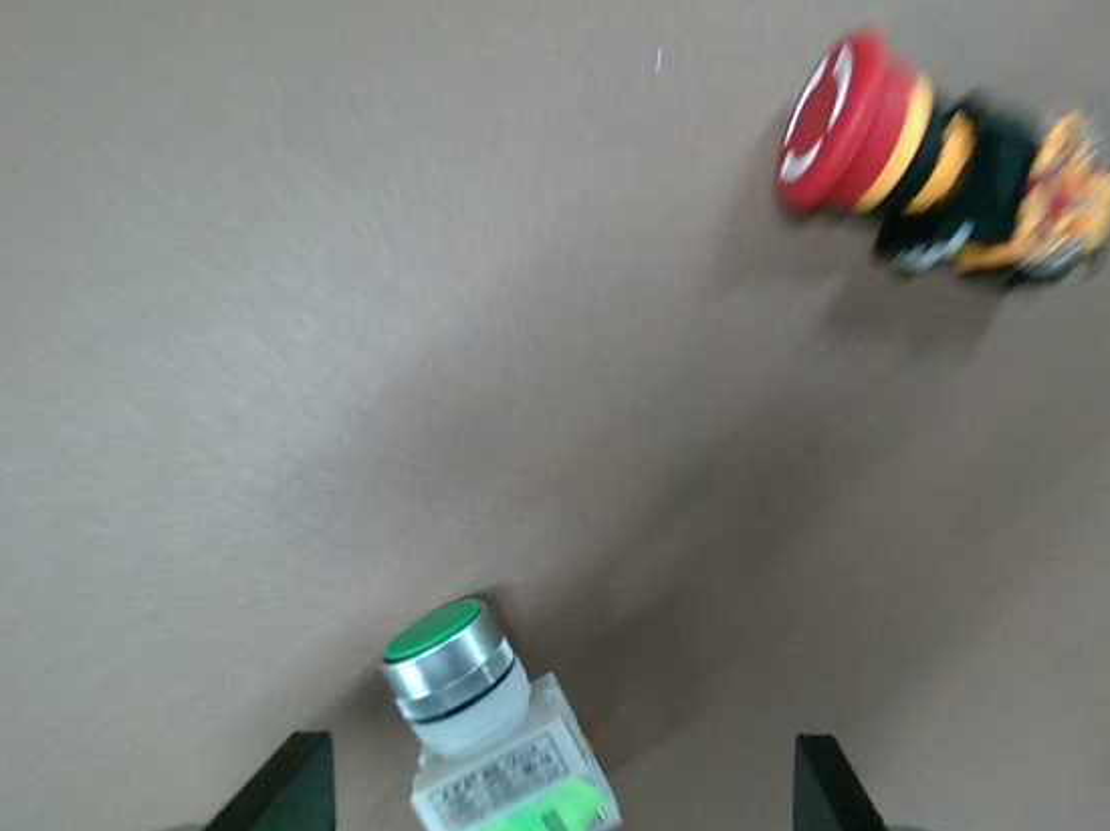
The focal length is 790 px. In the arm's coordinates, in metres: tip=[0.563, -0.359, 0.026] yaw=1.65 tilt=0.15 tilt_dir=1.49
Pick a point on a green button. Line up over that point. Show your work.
Green button: pixel (489, 751)
Where the gripper would land: (558, 705)
Error right in the picture: about -0.017 m
Error up in the picture: about -0.009 m
Picture right, in the arm's axes = (cos(yaw), sin(yaw)) = (cos(1.65), sin(1.65)) = (-0.079, 0.997)
Picture up, in the arm's axes = (-sin(yaw), cos(yaw)) = (-0.997, -0.079)
Move = error right * picture right + error up * picture up = -0.017 * (-0.079, 0.997) + (-0.009) * (-0.997, -0.079) = (0.010, -0.016) m
New position = tip + move = (0.563, -0.359) + (0.010, -0.016) = (0.573, -0.375) m
Length of the move = sqrt(0.010^2 + (-0.016)^2) = 0.019 m
Lined up already (within 0.02 m)? 0.019 < 0.02, so yes
